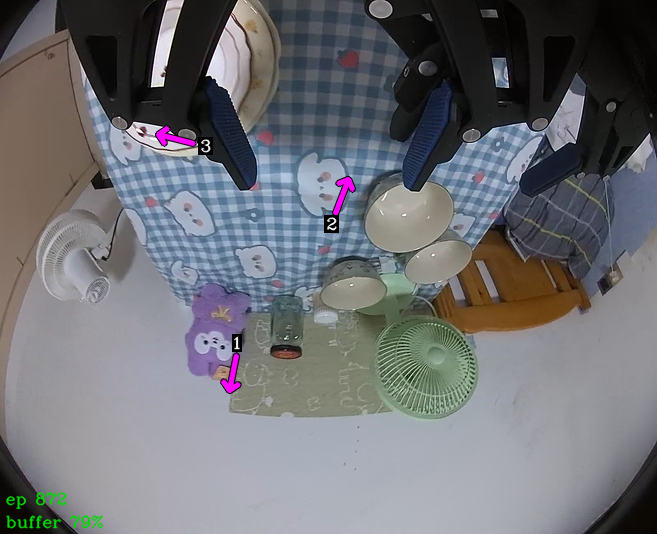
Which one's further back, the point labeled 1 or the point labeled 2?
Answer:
The point labeled 1.
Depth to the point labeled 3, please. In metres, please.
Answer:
0.227 metres.
